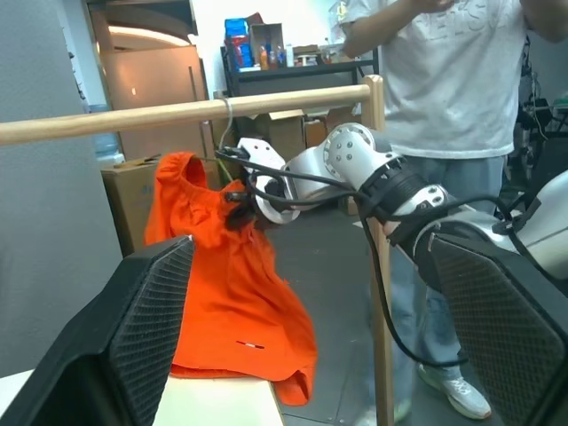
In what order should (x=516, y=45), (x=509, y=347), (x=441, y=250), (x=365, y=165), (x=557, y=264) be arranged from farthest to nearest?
(x=516, y=45), (x=365, y=165), (x=557, y=264), (x=441, y=250), (x=509, y=347)

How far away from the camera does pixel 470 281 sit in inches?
3.30

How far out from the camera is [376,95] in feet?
1.460

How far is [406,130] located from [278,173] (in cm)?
66.5

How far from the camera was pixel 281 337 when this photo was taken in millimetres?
421

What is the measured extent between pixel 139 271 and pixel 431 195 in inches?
10.59

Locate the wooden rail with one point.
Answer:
[116,120]

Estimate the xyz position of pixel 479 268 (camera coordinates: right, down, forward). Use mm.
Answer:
(45, 12, 80)

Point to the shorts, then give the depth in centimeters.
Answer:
[226,303], 44.2 centimeters

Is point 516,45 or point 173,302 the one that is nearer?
point 173,302

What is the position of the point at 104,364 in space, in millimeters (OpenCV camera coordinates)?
(-30, 25, 58)

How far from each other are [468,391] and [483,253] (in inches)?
48.36

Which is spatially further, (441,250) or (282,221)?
(282,221)

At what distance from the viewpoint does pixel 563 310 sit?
0.061 m

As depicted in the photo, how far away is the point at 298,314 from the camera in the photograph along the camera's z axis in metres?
0.433

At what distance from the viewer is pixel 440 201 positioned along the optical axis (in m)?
0.287

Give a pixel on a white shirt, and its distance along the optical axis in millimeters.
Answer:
(453, 80), 852 millimeters

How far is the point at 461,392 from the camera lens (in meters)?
1.059

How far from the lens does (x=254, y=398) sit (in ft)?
1.132

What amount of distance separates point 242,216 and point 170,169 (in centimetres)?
12.7
